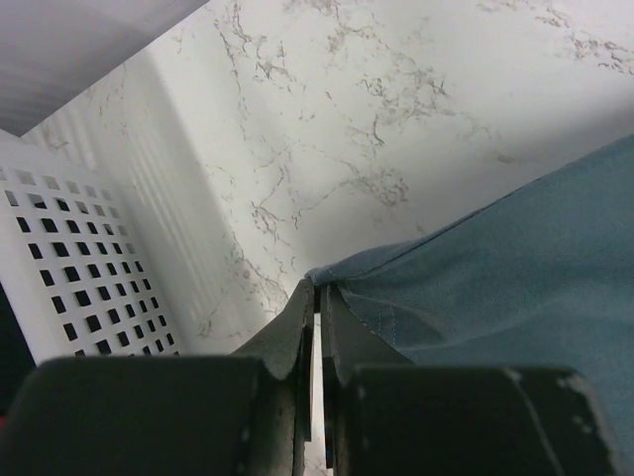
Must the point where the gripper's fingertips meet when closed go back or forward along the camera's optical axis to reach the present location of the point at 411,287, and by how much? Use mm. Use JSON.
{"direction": "forward", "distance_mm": 49}

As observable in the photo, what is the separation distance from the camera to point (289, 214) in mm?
205

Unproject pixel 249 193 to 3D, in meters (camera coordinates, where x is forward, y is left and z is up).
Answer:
(0.210, 0.040, 0.025)

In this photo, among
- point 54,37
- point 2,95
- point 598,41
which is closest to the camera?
point 598,41

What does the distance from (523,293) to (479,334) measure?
0.096ft

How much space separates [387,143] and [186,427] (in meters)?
0.175

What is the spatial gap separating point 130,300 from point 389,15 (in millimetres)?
183

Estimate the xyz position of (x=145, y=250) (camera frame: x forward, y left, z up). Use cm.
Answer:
(22.6, 10.4, -0.6)

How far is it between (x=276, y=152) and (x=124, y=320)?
0.357ft

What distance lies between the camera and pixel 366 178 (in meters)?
0.194

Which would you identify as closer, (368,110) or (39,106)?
(368,110)

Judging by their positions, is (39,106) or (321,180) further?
(39,106)

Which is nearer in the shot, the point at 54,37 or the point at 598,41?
the point at 598,41

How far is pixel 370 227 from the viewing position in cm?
19.5

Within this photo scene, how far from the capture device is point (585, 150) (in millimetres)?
169

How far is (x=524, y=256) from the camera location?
0.594ft

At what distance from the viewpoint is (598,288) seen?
17.5cm

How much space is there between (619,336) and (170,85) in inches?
10.18

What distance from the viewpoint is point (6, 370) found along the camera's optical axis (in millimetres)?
205

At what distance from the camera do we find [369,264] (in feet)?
0.642

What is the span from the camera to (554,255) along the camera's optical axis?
0.177 m

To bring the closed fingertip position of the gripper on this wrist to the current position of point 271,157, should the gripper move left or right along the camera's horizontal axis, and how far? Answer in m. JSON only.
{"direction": "left", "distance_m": 0.025}

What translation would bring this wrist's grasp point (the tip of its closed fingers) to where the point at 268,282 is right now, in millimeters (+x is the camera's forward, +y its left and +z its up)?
(63, 28, -5)

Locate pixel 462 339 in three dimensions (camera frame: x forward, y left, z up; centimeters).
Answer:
(19.5, -7.0, -5.1)

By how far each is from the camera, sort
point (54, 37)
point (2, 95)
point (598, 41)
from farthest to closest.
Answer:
point (2, 95)
point (54, 37)
point (598, 41)

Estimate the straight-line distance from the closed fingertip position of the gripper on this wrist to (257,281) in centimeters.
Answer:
7.3
